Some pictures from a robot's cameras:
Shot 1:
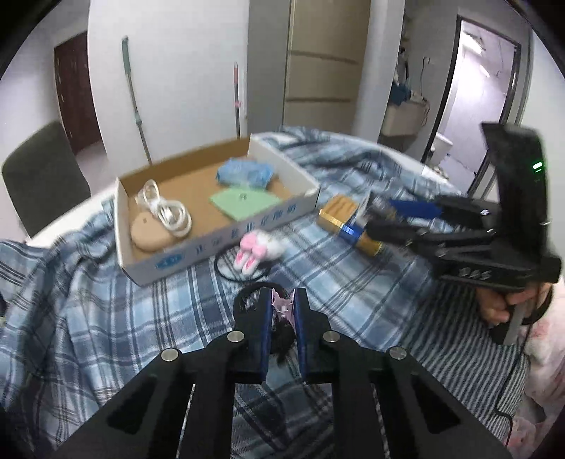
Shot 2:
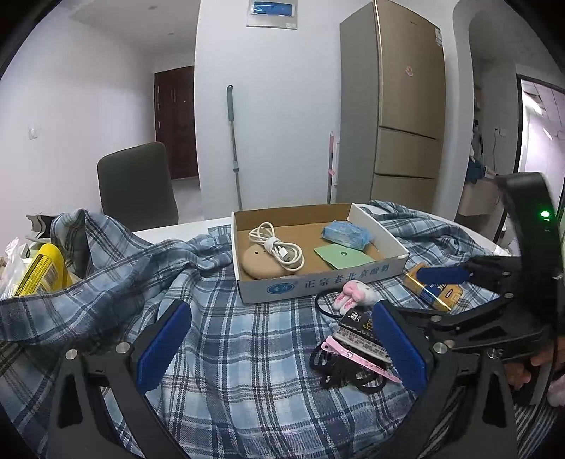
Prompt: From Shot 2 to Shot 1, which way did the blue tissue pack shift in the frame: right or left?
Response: Left.

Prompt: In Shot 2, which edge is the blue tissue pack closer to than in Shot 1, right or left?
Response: Right.

